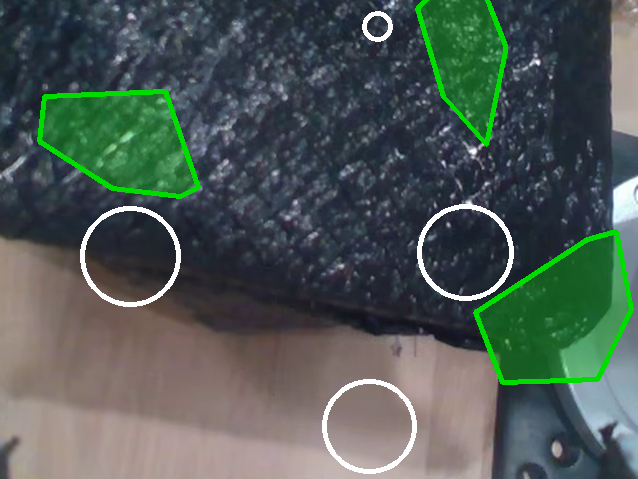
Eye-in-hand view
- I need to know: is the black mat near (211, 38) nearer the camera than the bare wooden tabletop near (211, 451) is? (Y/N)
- Y.
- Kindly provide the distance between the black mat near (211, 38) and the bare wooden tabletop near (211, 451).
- Roughly 5.5 inches.
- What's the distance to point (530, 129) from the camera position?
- Roughly 10.5 inches.
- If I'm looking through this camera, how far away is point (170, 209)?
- Roughly 8.9 inches.
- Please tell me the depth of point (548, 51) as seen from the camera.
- Roughly 10.9 inches.
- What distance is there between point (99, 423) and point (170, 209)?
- Roughly 4.2 inches.
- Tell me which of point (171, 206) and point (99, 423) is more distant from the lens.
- Point (99, 423).
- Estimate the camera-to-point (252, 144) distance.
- Roughly 9.3 inches.
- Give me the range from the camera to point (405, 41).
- Roughly 10.1 inches.
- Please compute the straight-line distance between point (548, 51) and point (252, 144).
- Roughly 3.7 inches.
